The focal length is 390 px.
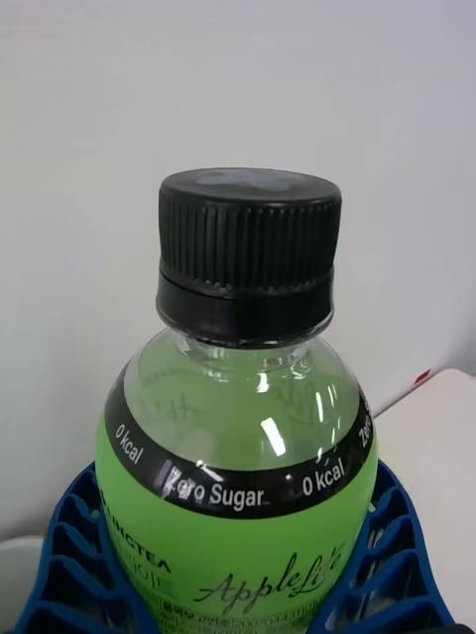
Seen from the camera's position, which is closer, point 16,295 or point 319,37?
point 16,295

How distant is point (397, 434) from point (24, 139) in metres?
0.63

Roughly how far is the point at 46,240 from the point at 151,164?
0.246ft

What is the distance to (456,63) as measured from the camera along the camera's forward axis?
34.9cm

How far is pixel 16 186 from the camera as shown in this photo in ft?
0.65

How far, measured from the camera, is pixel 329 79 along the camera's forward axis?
0.917 feet

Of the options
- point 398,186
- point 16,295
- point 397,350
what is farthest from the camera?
point 397,350

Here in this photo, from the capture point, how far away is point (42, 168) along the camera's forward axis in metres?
0.20

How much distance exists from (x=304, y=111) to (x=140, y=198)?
5.48 inches

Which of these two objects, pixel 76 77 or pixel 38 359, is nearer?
pixel 76 77

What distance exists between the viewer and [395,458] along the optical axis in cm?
59.3

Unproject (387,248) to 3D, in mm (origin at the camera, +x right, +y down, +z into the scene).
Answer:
(162, -76, 418)

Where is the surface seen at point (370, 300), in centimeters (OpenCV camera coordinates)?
(15.3, -2.1, 44.5)

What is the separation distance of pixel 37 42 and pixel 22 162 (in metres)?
0.05

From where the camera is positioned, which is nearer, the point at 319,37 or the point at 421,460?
the point at 319,37

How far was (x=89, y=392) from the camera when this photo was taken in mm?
280

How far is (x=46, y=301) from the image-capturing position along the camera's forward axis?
9.11 inches

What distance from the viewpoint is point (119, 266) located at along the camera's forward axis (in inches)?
9.78

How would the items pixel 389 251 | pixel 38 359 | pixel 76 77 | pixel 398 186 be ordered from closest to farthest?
pixel 76 77, pixel 38 359, pixel 398 186, pixel 389 251

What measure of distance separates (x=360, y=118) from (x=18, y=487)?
38.9cm

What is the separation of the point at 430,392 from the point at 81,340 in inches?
25.26

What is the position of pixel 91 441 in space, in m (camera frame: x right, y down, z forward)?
(-0.112, 0.095, 0.301)

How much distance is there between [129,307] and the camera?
10.46 inches
